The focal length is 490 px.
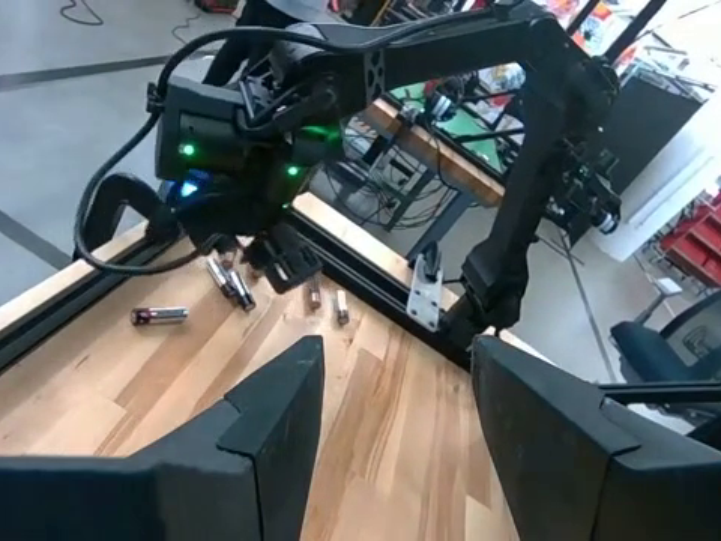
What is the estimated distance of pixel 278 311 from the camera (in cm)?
55.6

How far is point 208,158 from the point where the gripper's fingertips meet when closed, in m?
0.306

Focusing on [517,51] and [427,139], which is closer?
[517,51]

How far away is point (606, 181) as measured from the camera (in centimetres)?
160.7

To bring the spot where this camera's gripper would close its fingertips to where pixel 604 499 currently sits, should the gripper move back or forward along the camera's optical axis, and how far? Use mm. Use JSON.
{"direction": "back", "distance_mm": 49}

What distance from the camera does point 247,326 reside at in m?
0.512

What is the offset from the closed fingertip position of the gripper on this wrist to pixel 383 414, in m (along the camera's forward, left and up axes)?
(0.421, -0.015, -0.137)

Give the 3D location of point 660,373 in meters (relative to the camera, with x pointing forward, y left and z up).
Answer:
(2.196, -1.367, -0.469)

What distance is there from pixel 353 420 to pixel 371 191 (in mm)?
2405

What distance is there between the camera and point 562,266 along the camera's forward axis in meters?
4.376

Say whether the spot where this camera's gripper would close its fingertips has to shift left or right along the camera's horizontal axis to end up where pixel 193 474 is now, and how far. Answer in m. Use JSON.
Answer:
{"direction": "left", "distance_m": 0.024}

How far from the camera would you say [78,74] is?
2.363 metres

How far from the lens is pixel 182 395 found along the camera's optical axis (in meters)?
0.409

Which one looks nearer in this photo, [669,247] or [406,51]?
[406,51]

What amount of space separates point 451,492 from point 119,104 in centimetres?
249.0

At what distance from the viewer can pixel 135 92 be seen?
2532 millimetres

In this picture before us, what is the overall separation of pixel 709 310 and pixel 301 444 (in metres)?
3.026

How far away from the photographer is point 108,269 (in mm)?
421

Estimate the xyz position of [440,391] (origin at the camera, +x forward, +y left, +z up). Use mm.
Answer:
(618, -102, -154)

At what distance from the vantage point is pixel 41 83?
214.1 centimetres

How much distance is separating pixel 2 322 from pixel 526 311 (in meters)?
3.143

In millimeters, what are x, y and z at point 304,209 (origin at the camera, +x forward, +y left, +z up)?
(747, 86, 93)

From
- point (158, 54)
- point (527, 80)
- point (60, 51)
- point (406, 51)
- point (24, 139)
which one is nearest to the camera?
point (406, 51)

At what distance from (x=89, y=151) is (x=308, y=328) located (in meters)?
1.857

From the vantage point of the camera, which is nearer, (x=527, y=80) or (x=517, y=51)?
(x=517, y=51)

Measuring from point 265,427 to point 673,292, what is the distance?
2.788m

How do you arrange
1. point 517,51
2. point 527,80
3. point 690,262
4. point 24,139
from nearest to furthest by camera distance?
point 517,51 → point 527,80 → point 24,139 → point 690,262
